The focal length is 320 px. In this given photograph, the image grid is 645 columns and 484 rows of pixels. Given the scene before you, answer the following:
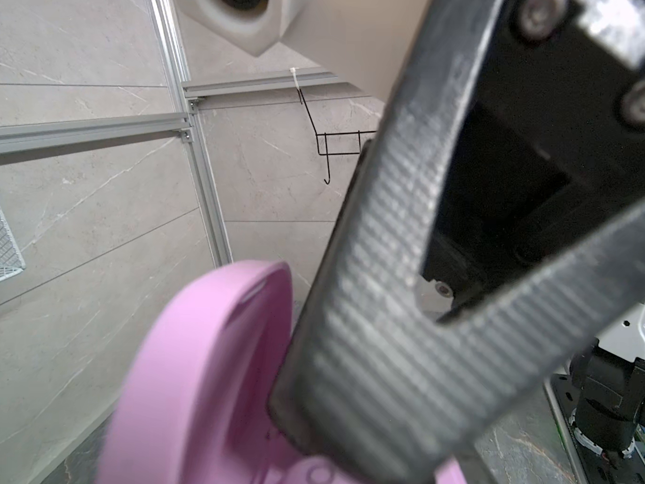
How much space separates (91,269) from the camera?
0.590 metres

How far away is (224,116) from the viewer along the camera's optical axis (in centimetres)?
76.3

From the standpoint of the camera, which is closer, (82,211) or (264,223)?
(82,211)

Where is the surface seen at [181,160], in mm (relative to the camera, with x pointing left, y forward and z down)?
(319, 775, -175)

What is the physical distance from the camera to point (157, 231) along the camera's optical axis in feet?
2.342

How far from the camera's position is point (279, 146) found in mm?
747

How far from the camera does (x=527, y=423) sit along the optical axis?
430 mm

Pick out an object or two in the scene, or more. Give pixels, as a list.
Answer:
- lilac charging case (183,416)

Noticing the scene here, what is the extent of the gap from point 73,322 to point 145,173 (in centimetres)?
28.4

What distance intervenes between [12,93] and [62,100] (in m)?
0.061

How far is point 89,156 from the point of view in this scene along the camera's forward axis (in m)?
0.584

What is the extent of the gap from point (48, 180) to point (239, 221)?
1.261 feet

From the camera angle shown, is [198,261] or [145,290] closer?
[145,290]

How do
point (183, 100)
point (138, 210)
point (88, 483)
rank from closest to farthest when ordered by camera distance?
point (88, 483) < point (138, 210) < point (183, 100)

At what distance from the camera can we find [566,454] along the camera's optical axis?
0.383 metres

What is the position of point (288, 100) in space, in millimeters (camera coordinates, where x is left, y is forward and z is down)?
(70, 701, -288)

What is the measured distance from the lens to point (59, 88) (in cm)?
54.0

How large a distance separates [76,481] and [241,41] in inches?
24.00
